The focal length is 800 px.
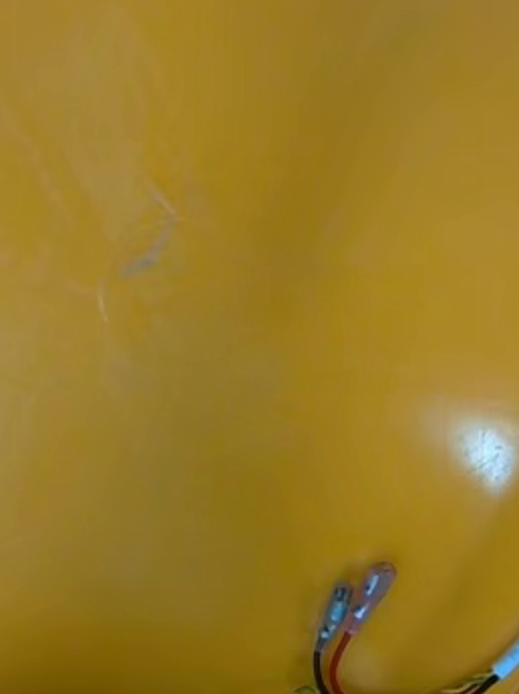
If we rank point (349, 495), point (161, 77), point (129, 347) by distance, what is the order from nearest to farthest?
point (161, 77)
point (129, 347)
point (349, 495)

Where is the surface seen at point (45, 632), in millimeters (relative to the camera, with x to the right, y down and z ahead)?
(-54, 72, 197)

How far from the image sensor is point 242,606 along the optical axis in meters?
0.200

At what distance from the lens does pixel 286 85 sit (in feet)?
0.466

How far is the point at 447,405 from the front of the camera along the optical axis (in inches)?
7.01

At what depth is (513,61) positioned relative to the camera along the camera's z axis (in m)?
0.144

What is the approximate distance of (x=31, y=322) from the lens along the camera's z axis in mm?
157

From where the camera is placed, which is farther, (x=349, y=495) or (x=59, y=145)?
(x=349, y=495)

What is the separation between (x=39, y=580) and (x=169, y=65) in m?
0.122

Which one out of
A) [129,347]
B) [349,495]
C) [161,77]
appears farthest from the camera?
[349,495]

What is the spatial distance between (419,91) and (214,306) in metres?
0.056

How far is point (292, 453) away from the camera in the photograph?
0.588 ft

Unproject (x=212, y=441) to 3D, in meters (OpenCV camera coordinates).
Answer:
(-0.010, 0.021, 0.175)

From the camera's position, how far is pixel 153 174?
0.481 feet

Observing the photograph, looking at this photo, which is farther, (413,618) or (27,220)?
(413,618)

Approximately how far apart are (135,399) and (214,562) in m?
0.050

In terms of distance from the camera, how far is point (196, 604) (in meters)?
0.198

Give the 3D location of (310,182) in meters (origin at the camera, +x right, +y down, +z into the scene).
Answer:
(0.010, -0.031, 0.151)

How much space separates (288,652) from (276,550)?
0.037 meters

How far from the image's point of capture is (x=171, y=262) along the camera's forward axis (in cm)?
15.5
